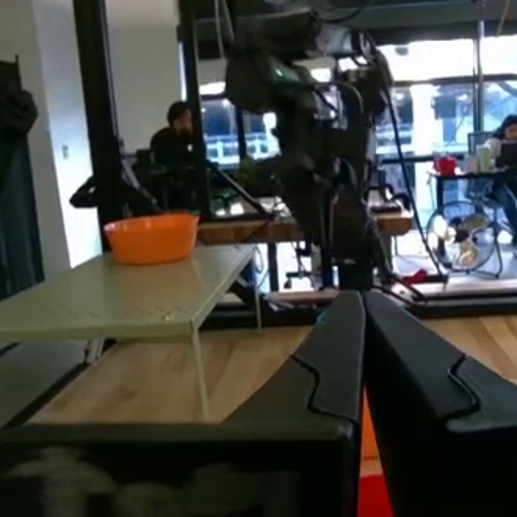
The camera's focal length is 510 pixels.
In order to align with the perforated plate at <104, 300>, should the arm translate left or right? Left
What forward distance along the tool axis separates the fingertips from the perforated plate at <104, 300>? ~334mm
